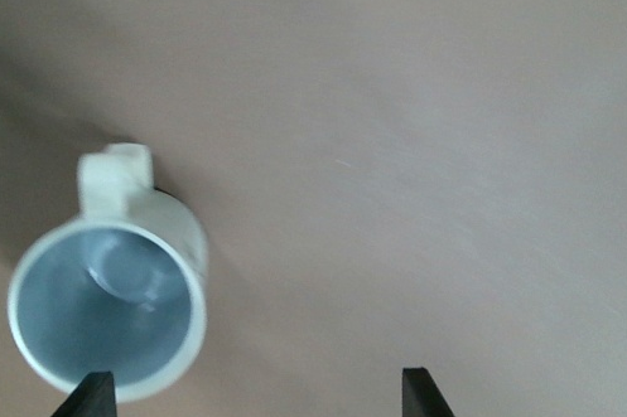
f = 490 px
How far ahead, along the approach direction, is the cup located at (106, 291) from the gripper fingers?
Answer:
129 millimeters
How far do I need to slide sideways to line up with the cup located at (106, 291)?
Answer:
100 millimeters to the left
